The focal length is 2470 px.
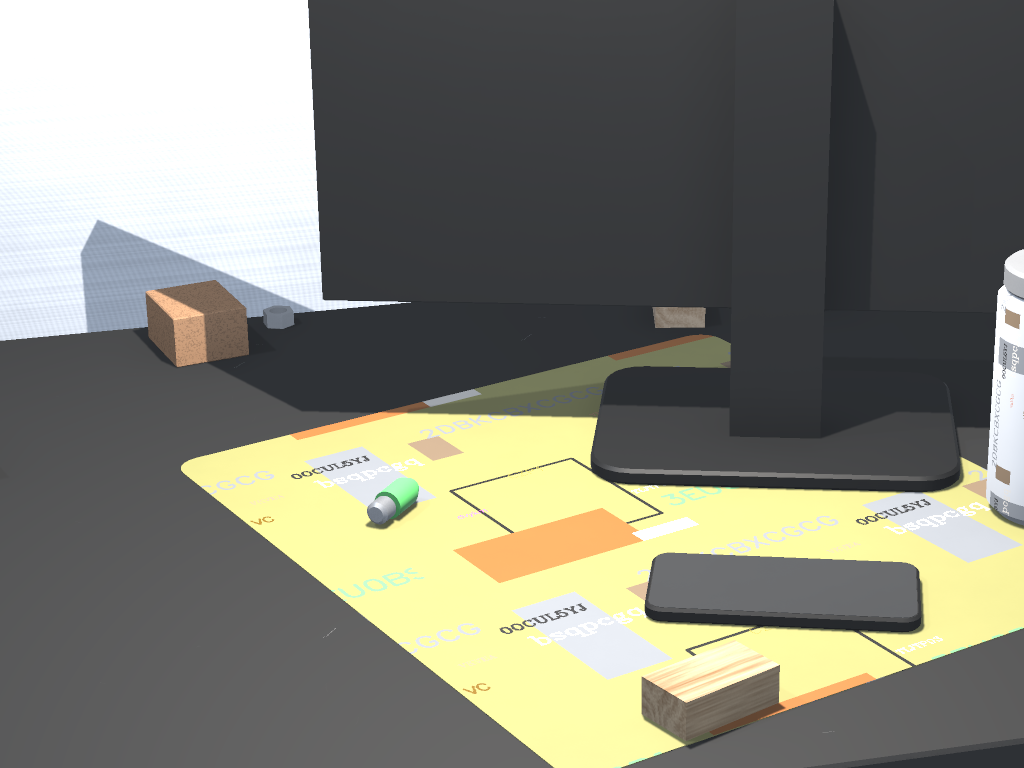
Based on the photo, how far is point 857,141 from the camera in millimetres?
1457

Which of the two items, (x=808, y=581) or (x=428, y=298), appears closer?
(x=808, y=581)

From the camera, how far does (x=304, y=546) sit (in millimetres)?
1397

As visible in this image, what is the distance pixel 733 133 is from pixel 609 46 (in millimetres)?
90

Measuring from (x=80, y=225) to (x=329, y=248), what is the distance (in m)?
0.318

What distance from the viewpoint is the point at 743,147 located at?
143.8 cm

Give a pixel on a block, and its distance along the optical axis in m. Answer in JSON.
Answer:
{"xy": [710, 690], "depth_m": 1.191}

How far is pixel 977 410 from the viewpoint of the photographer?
1.565 metres

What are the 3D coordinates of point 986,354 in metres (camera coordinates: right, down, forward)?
(0.317, -0.020, 1.654)

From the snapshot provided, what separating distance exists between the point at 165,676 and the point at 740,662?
0.958 feet

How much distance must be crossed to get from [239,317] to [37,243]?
0.191 metres

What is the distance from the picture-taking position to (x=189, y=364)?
1660 millimetres

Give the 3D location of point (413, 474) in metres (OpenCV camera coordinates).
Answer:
(-0.059, 0.054, 1.487)

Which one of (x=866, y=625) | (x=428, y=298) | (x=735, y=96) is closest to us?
(x=866, y=625)

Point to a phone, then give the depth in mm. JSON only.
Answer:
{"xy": [784, 592], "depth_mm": 1315}

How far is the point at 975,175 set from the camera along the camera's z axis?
1457mm

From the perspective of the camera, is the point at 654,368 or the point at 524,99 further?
the point at 654,368

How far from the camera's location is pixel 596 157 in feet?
4.846

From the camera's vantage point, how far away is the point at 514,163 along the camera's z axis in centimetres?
148.4
